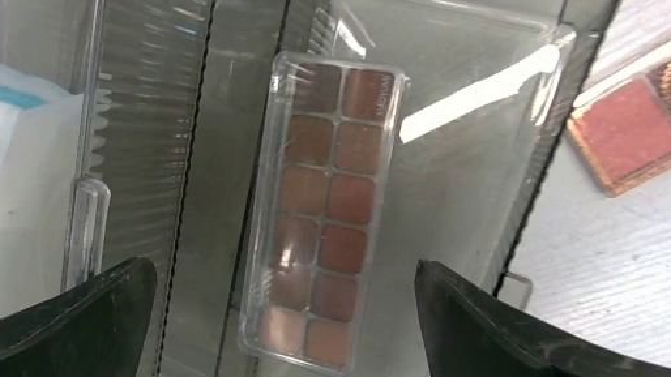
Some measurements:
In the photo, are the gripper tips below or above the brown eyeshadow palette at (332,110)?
below
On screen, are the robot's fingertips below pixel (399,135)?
yes
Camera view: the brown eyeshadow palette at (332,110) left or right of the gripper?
right
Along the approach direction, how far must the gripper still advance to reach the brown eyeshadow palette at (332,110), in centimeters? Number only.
8.0
